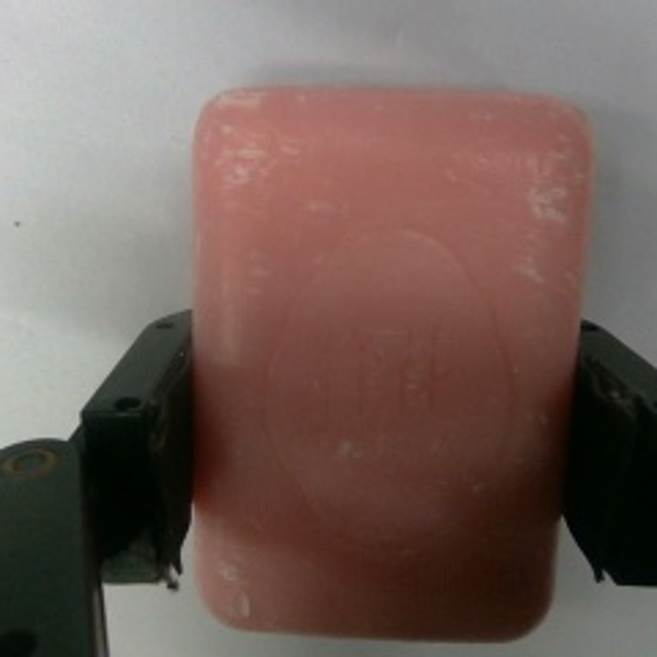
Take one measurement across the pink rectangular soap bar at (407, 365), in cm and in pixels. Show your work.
Real span ≈ 4.4 cm
Opposite edges: (195, 360), (573, 369)
Span in pixels = sqrt((573 - 195)^2 + (369 - 360)^2) = 378 px
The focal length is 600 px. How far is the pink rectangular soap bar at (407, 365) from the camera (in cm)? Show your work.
Depth = focal length * real span / span in pixels = 600 * 4.4 / 378 = 7.0 cm
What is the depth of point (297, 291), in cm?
6.6
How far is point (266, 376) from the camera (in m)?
0.068
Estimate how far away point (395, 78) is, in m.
0.100
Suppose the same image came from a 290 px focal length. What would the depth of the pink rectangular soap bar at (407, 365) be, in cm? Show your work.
Depth = focal length * real span / span in pixels = 290 * 4.4 / 378 = 3.4 cm
